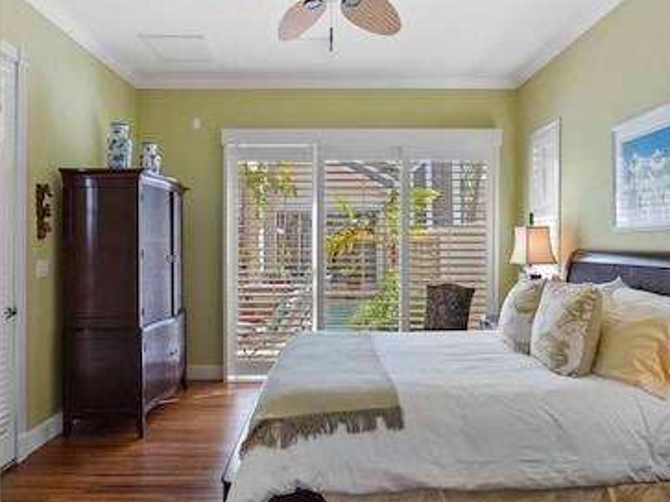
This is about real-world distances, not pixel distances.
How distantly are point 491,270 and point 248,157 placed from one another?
7.97 feet

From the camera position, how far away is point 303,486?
82.7 inches

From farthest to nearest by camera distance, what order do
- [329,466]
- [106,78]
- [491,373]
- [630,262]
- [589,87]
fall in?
[106,78], [589,87], [630,262], [491,373], [329,466]

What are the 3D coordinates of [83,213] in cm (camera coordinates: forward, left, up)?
(380, 165, 25)

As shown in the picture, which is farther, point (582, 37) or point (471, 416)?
point (582, 37)

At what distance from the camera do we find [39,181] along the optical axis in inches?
143

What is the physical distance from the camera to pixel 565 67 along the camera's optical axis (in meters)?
4.29

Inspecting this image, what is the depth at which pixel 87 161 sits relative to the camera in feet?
14.4

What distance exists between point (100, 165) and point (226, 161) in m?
1.08

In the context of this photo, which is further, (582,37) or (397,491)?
(582,37)

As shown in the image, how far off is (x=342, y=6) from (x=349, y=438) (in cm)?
223

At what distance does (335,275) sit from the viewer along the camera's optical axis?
17.5ft

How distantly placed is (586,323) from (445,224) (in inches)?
114

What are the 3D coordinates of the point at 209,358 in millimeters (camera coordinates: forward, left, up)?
(5345, 1157, -996)

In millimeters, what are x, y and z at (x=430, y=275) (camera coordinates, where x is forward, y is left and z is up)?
(5307, -869, -229)

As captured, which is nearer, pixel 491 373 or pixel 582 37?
pixel 491 373

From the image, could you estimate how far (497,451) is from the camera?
6.99 feet

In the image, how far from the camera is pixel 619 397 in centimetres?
219

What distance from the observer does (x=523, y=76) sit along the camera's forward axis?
5.14 metres

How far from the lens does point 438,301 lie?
4941 mm

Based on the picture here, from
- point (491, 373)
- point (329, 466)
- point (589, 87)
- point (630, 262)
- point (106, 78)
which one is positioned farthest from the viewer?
point (106, 78)

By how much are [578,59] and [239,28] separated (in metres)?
2.37

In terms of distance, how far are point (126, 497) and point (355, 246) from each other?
3.01 meters
